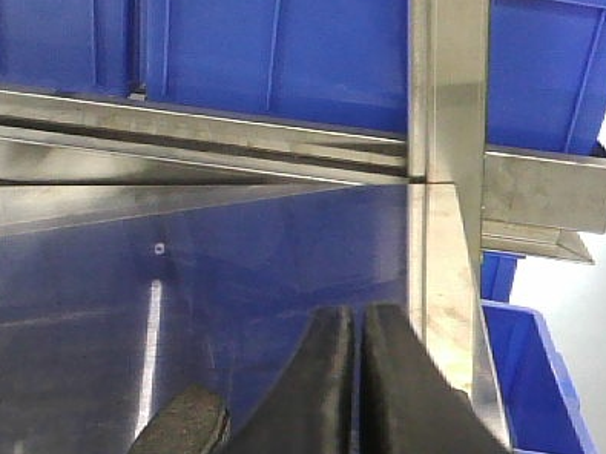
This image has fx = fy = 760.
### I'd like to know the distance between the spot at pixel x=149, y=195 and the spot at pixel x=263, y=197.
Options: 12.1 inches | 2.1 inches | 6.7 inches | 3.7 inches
3.7 inches

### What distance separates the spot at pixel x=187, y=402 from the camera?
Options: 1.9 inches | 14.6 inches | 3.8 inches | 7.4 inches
14.6 inches

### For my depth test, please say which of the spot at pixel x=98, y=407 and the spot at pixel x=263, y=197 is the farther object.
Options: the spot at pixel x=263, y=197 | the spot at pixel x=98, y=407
the spot at pixel x=263, y=197

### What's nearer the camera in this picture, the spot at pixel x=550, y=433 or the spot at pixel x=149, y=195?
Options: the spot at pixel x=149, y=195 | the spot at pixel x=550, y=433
the spot at pixel x=149, y=195

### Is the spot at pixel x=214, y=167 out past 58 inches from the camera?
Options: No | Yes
No

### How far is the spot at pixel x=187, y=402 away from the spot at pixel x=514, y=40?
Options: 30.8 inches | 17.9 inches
17.9 inches

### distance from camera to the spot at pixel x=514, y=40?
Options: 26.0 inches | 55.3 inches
26.0 inches

